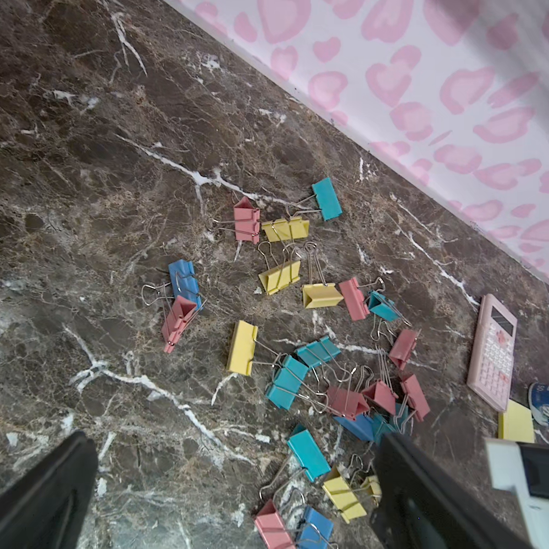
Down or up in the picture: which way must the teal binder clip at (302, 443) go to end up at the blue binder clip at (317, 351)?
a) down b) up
b) up
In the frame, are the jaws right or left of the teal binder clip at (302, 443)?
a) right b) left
b) left
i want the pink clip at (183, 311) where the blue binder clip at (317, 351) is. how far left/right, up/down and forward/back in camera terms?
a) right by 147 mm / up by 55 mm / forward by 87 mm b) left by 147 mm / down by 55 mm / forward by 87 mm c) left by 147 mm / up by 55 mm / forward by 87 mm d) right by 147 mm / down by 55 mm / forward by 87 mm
d) right by 147 mm / down by 55 mm / forward by 87 mm
